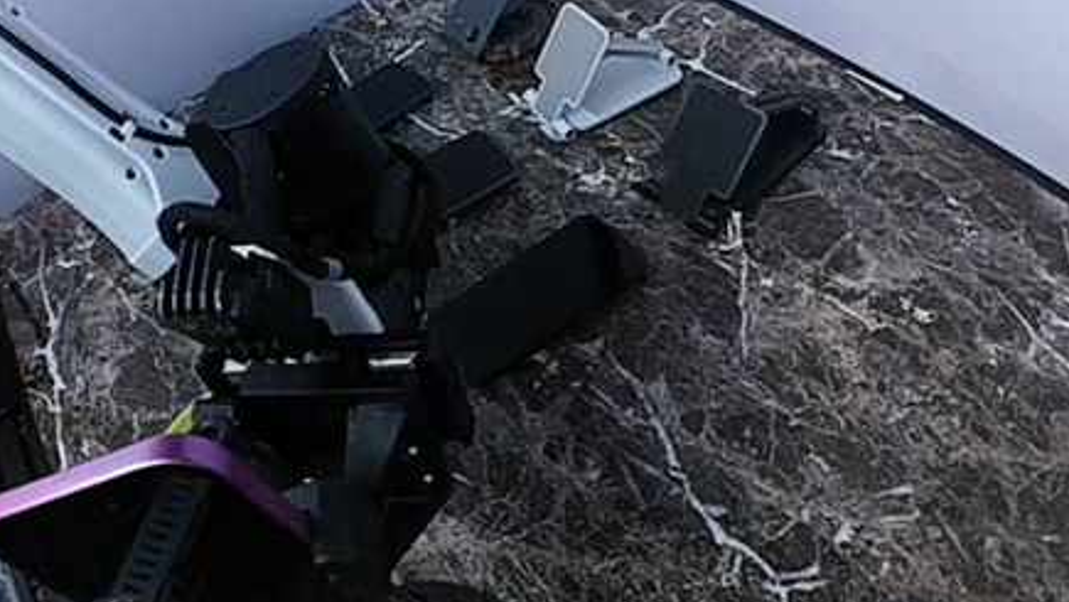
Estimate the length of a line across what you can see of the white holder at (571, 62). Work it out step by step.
Actual size ≈ 9.1 cm
Edges: (536, 61), (638, 104)
Size in pixels = sqrt((638 - 536)^2 + (104 - 61)^2) = 111 px
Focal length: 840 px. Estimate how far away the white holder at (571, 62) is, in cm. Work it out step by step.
Distance = focal length * actual size / size in pixels = 840 * 9.1 / 111 = 68.9 cm
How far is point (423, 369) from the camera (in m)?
0.30
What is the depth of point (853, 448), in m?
0.46
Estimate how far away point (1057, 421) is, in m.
0.43
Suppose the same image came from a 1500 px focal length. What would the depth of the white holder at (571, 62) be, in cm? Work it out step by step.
Distance = focal length * actual size / size in pixels = 1500 * 9.1 / 111 = 123.0 cm
